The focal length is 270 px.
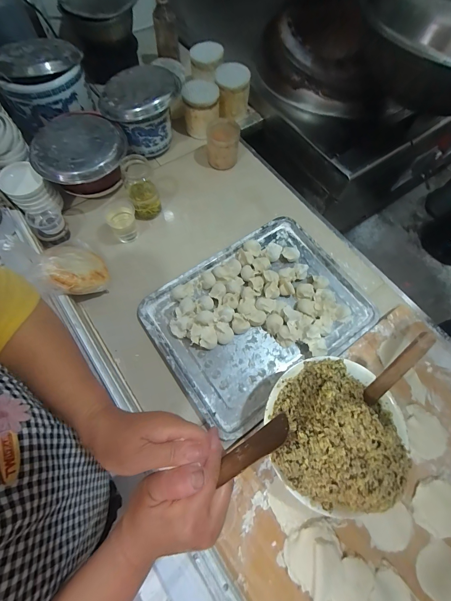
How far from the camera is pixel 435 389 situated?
52.6 cm

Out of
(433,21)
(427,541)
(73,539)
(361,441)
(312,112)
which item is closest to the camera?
(73,539)

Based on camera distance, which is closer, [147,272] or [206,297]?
[206,297]

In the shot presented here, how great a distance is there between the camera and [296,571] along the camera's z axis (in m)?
0.41

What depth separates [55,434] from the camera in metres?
0.28

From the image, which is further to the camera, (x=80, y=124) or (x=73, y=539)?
(x=80, y=124)

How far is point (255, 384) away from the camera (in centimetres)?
53.1

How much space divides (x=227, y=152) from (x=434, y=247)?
1.53m

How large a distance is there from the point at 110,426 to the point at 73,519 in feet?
0.44

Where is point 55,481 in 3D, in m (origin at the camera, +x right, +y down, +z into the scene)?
(-0.167, 0.178, 0.269)

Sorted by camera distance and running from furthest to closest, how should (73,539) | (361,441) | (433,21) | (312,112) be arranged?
(312,112), (433,21), (361,441), (73,539)

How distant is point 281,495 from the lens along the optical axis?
17.52 inches

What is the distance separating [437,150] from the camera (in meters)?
1.07

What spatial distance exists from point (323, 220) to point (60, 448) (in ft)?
2.26

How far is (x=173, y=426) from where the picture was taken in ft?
0.86

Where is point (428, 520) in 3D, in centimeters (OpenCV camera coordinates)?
(32.8, 35.6, 44.3)

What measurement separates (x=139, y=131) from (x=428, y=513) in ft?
3.13

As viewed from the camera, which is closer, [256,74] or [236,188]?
[236,188]

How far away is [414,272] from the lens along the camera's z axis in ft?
4.91

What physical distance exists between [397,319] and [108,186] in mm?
713

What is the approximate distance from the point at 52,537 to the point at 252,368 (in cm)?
37.2

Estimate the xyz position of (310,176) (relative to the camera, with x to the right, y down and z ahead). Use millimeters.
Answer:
(255, -370, 817)

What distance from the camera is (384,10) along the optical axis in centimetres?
61.7
